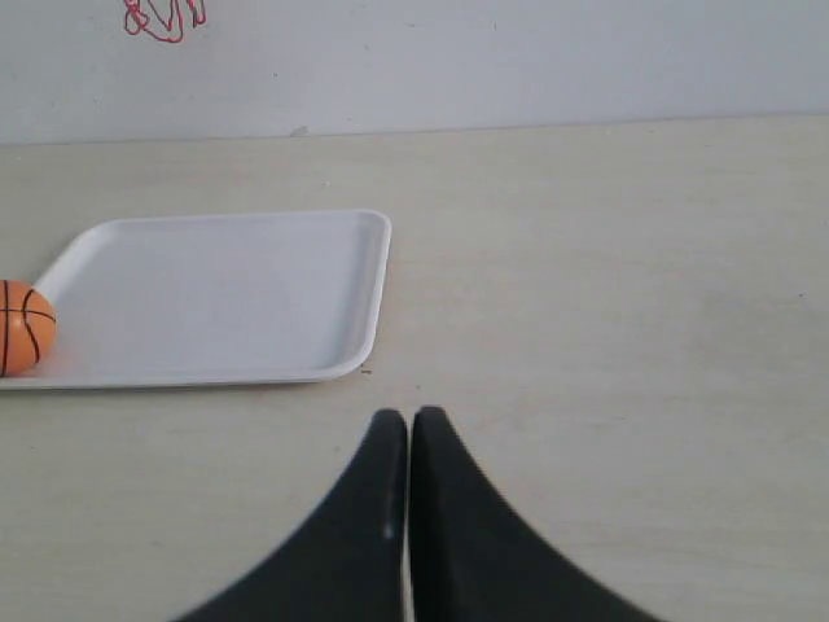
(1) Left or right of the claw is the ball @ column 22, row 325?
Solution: Left.
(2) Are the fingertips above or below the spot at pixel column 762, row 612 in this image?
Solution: Above.
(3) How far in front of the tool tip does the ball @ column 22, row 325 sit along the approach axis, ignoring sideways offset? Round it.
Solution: About 26 cm.
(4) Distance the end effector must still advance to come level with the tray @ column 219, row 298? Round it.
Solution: About 33 cm.
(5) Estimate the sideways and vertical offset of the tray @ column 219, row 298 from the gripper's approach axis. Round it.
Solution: Left by 13 cm; down by 10 cm.
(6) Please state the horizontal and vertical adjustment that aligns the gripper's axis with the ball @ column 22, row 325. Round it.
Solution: Left by 23 cm; down by 9 cm.
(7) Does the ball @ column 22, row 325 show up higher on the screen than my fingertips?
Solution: Yes.
